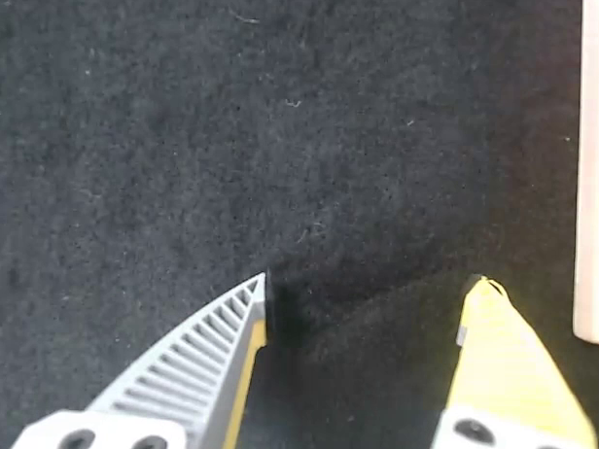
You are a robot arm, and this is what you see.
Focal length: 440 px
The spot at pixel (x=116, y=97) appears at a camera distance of 12.9 centimetres.
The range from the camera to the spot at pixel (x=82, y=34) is 12.9 centimetres.
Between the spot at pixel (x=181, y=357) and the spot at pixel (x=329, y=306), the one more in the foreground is the spot at pixel (x=181, y=357).
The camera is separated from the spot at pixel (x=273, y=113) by 12.7 centimetres.
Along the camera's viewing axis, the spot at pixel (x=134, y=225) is 12.8 centimetres out.
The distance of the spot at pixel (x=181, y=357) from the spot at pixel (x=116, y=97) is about 7.9 centimetres.
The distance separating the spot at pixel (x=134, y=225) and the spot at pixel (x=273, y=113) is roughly 5.2 centimetres.
